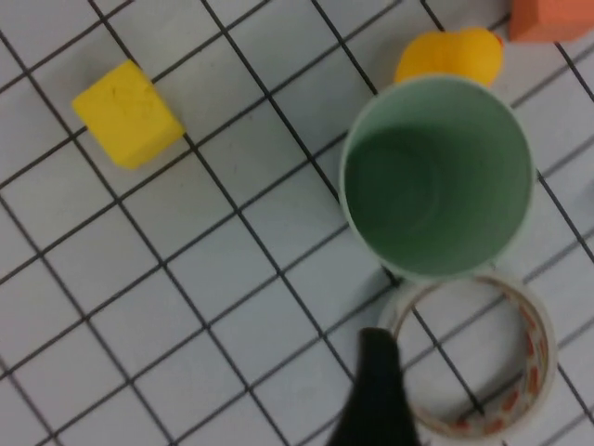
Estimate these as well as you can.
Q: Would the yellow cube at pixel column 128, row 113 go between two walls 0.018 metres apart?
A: No
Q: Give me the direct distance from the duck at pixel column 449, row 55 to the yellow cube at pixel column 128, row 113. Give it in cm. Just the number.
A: 15.9
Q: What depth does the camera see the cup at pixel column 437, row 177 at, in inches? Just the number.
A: 11.9
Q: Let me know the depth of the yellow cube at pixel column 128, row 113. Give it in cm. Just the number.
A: 28.0
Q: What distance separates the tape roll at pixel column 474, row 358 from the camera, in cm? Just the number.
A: 31.2
